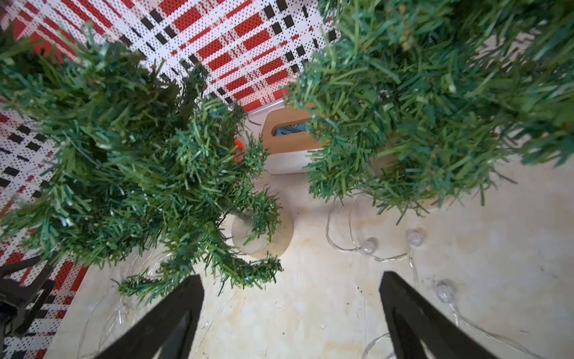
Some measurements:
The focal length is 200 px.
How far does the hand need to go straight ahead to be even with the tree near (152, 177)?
About 0.06 m

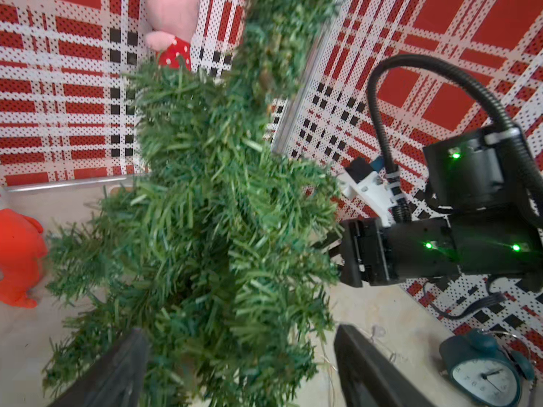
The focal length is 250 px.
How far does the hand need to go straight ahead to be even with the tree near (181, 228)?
About 0.06 m

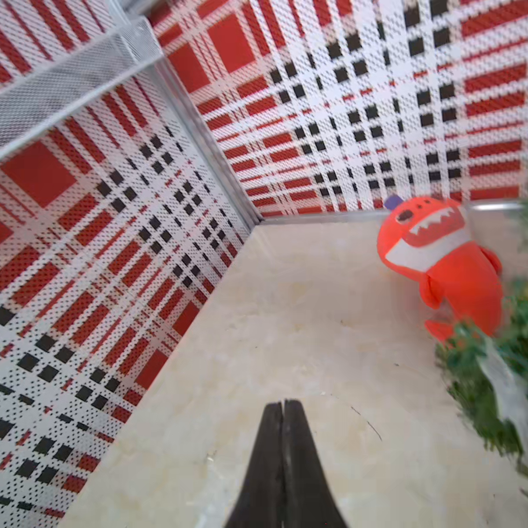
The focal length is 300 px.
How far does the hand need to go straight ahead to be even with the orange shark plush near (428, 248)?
About 0.27 m

